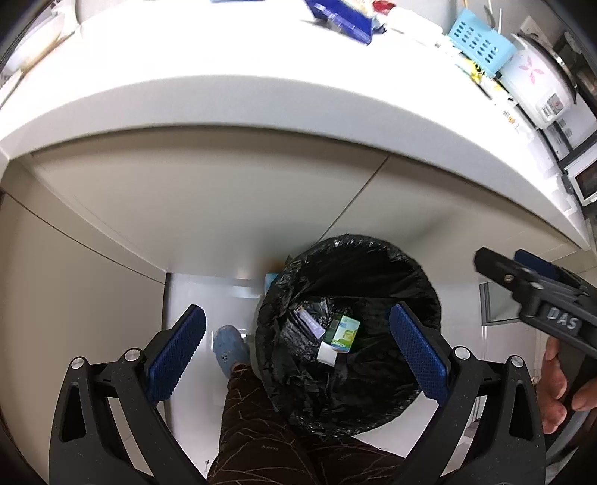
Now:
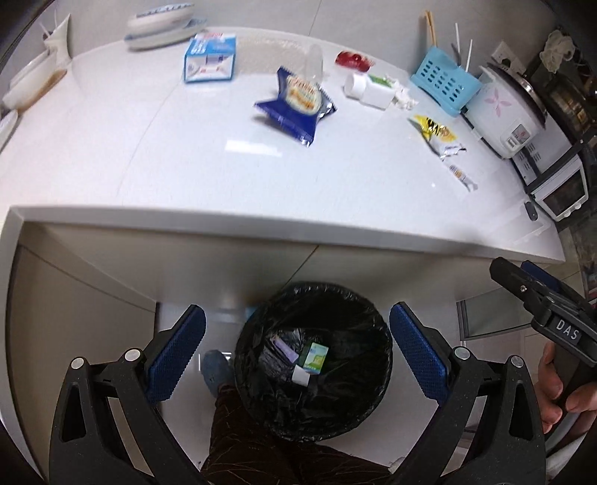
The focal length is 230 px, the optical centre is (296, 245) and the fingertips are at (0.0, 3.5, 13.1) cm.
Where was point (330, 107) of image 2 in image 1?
[380, 25]
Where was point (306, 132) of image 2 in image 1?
[363, 32]
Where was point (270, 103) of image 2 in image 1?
[321, 1]
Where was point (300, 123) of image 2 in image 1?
[356, 22]
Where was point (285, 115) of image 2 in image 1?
[339, 13]
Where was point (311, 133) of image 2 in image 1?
[368, 34]
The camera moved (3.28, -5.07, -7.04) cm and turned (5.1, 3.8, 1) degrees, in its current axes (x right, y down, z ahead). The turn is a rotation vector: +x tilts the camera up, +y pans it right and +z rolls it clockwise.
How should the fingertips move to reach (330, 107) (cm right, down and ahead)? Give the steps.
In image 1: (380, 25)
Lens distortion: too large to triangulate
Depth by eye: about 23.7 cm
Right of the camera: about 4.0 cm
Down from the camera: about -16.5 cm
From the fingertips = (right, down, depth) - fingertips = (4.0, -16.5, 23.7) - (0.0, 3.5, 13.1) = (4.0, -20.0, 10.6) cm
Between the fingers? no
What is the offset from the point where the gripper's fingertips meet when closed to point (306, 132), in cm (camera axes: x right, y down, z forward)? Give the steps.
In image 1: (363, 32)
Lens distortion: too large to triangulate
Depth by eye: about 20.7 cm
Right of the camera: about 0.9 cm
Down from the camera: about -11.1 cm
From the fingertips = (right, down, depth) - fingertips = (0.9, -11.1, 20.7) - (0.0, 3.5, 13.1) = (0.9, -14.6, 7.6) cm
Between the fingers? no
